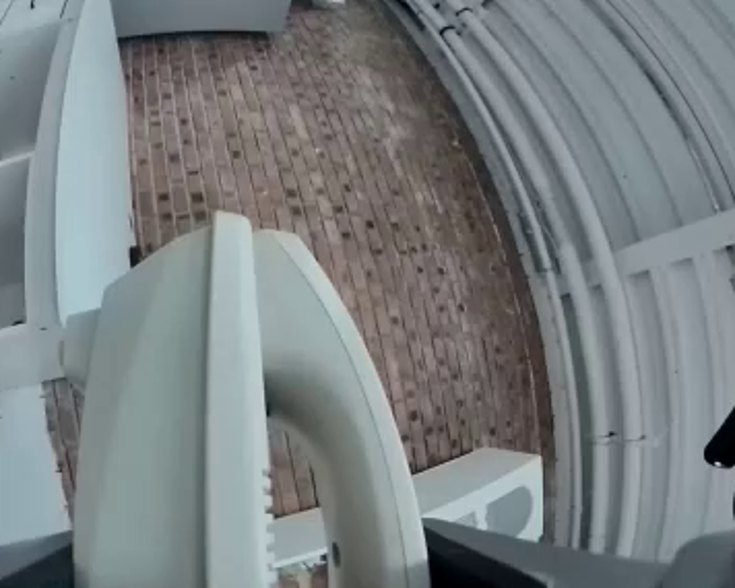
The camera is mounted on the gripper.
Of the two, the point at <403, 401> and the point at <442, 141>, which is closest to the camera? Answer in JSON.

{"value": "point at <403, 401>"}

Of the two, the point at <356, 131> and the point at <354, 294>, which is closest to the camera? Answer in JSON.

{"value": "point at <354, 294>"}

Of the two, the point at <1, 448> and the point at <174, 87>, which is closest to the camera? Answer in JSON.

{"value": "point at <1, 448>"}

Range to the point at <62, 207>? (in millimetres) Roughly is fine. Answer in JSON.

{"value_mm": 299}

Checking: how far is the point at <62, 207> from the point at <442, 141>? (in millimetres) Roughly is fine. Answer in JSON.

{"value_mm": 1766}

